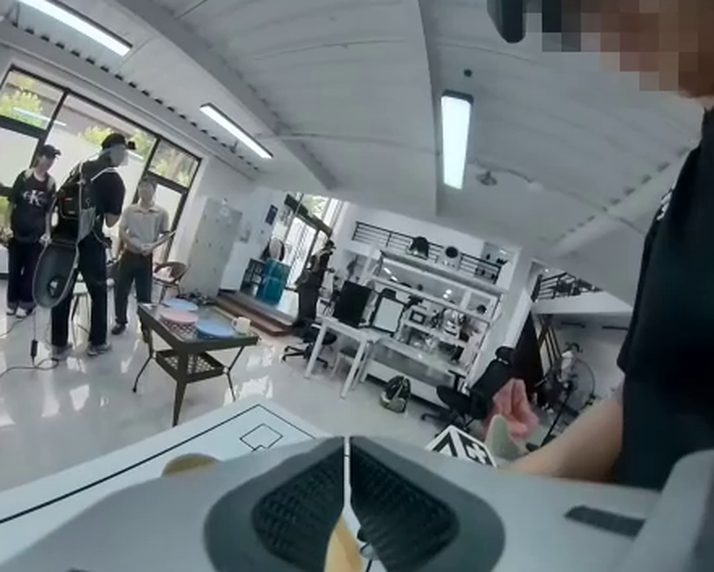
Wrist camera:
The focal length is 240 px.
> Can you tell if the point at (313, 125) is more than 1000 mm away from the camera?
Yes
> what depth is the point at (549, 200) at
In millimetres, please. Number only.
2306
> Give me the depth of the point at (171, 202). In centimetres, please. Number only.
353.1
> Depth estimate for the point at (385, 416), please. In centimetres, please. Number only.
240.7
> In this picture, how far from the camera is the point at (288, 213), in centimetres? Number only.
516.2
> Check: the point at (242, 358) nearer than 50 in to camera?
No
